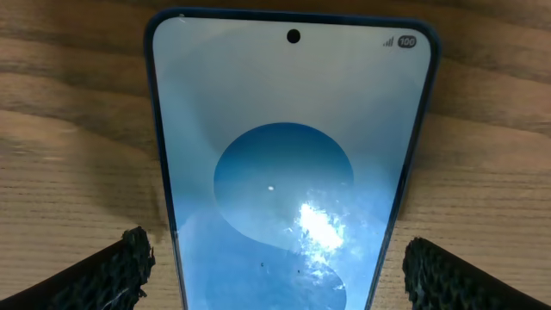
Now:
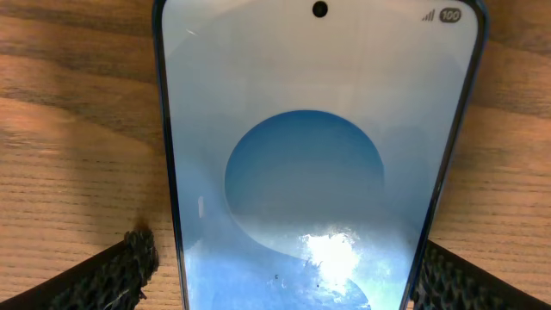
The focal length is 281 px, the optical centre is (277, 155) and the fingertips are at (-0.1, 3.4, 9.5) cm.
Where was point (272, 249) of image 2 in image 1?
[257, 241]
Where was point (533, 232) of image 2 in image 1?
[486, 221]
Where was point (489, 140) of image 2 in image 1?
[447, 144]
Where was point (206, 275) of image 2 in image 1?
[200, 264]
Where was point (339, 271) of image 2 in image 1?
[317, 258]
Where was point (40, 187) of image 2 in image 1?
[45, 189]
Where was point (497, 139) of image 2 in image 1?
[453, 142]
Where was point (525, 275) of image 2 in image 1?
[480, 258]
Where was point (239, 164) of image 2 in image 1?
[227, 168]
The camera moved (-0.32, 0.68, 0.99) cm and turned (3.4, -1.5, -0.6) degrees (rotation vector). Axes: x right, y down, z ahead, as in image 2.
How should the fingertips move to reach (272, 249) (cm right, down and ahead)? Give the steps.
Match in image 1: (257, 241)
Lens distortion: small
With the camera's turn undone = (257, 241) rotated by (-3.4, 1.5, 0.6) degrees = (263, 259)
Disparity in y = 259 - 249 = 10 px
Pixels from centre = 259 - 155 = 104 px
Depth = (focal length × move down - pixels from centre × move ahead) / disparity = (281 × 0.68 - 104 × 0.99) / 10 = (191.08 - 102.96) / 10 = 88.12 / 10 = 8.8 cm
Right of the camera = (x - centre x) × depth / focal length = (272 - 277) × 8.8 / 281 = -0.2 cm
Down from the camera = (y - centre y) × depth / focal length = (249 - 155) × 8.8 / 281 = 2.9 cm
Offset = (right, down, depth) - fingertips = (-0.2, 2.9, 8.8) - (-0.1, 3.4, 9.5) = (-0.1, -0.5, -0.7) cm
Between the fingers? yes
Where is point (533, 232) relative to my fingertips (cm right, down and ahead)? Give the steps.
Match in image 1: (486, 221)
Lens distortion: small
With the camera's turn undone = (486, 221) rotated by (-3.4, 1.5, 0.6) degrees = (500, 243)
Disparity in x = 500 - 533 = -33 px
Pixels from centre = 500 - 277 = 223 px
Depth = (focal length × move right - pixels from centre × move ahead) / disparity = (281 × (-0.32) - 223 × 0.99) / (-33) = (-89.92 - 220.77) / (-33) = -310.69 / (-33) = 9.4 cm
Right of the camera = (x - centre x) × depth / focal length = (533 - 277) × 9.4 / 281 = 8.6 cm
Down from the camera = (y - centre y) × depth / focal length = (232 - 155) × 9.4 / 281 = 2.6 cm
Offset = (right, down, depth) - fingertips = (8.6, 2.6, 9.4) - (-0.1, 3.4, 9.5) = (8.7, -0.8, -0.1) cm
Between the fingers? no
